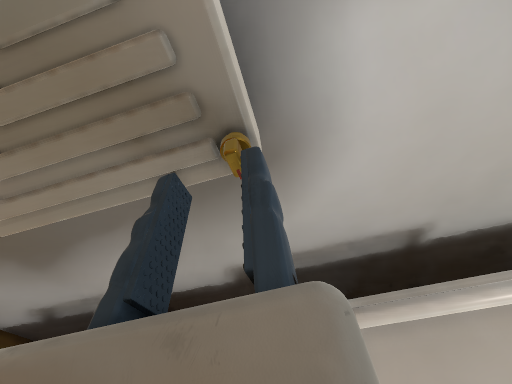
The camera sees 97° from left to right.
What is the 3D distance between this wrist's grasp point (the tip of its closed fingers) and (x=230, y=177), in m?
0.17

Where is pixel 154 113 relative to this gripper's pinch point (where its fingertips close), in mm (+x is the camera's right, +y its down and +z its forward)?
(-60, -35, 13)

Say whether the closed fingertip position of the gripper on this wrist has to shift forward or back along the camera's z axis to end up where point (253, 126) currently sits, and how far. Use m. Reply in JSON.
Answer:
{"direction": "forward", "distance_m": 0.036}

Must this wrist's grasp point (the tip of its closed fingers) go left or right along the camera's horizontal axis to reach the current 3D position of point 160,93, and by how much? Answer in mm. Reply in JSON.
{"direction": "left", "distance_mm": 54}

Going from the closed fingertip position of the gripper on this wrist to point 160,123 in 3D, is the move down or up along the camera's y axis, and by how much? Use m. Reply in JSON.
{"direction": "up", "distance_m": 0.030}

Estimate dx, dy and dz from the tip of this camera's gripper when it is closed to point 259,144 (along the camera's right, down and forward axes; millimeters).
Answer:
(9, -23, 50)

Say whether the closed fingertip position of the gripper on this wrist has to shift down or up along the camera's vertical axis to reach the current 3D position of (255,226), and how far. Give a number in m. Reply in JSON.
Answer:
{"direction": "down", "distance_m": 0.028}

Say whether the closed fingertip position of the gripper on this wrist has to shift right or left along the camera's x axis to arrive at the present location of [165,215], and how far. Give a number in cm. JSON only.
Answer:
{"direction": "left", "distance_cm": 3.9}

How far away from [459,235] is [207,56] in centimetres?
52.1

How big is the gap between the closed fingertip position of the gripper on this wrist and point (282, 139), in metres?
0.15

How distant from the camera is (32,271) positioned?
0.41 m

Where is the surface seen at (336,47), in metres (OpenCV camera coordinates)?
(0.075, -0.135, 0.212)

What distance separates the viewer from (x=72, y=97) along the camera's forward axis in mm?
140

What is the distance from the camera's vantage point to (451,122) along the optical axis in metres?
0.27

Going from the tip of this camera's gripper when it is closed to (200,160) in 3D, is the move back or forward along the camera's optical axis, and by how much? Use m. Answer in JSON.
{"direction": "forward", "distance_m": 0.038}

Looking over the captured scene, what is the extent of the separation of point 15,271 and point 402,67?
0.66 metres

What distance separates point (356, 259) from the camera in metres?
0.45

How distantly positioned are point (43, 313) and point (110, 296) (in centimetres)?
66.1

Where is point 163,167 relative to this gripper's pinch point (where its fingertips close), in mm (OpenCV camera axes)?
(-65, -3, 40)

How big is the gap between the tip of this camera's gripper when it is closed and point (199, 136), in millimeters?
52
